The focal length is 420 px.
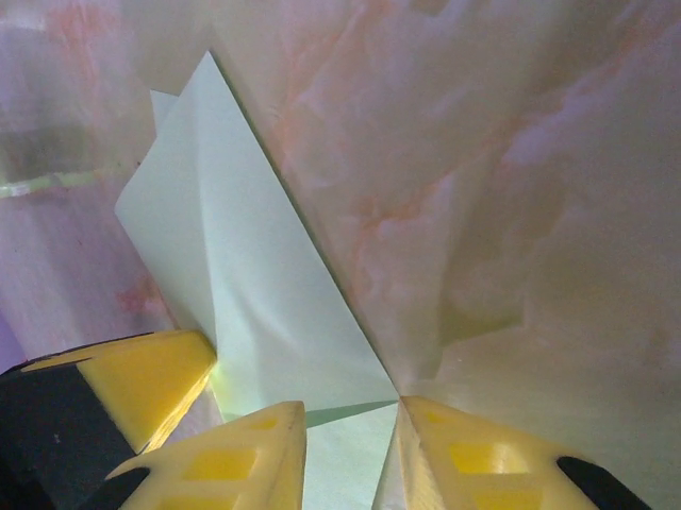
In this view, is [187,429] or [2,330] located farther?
[2,330]

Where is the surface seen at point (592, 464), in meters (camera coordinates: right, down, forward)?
(0.038, 0.032, 0.062)

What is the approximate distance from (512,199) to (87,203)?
0.646 ft

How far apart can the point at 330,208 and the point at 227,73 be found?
4.3 centimetres

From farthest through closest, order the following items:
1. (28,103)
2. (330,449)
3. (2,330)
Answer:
(2,330) → (28,103) → (330,449)

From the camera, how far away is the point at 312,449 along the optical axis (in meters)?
0.137

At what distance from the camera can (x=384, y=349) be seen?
0.321 ft

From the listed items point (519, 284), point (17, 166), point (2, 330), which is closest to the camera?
point (519, 284)

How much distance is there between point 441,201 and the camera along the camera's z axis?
7.5 cm

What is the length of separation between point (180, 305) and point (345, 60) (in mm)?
124

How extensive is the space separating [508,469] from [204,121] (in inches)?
4.21

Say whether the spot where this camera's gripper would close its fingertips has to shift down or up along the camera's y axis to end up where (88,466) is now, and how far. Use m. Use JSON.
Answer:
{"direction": "down", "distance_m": 0.030}

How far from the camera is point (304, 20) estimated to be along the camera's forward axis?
8.0 cm

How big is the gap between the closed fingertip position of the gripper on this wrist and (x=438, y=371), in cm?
2.2

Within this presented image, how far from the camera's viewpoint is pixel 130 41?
0.122 meters

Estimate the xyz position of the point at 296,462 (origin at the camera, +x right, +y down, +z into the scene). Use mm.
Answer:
(-9, 41, 81)

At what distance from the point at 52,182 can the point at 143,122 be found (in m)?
0.123

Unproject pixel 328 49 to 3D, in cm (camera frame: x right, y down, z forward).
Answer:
(-0.3, -4.0, 7.9)

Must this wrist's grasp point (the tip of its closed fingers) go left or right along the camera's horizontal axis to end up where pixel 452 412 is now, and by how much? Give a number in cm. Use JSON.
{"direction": "right", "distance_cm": 2.0}

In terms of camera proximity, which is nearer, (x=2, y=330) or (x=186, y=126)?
(x=186, y=126)

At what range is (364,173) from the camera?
8.4 centimetres

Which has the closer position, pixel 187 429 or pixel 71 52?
pixel 71 52

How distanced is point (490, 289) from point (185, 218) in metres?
0.103

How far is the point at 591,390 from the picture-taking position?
0.226ft

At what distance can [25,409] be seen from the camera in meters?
0.128

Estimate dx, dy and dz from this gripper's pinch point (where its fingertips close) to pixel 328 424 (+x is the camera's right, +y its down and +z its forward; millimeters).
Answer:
(-6, 15, 32)

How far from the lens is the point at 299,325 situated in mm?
117
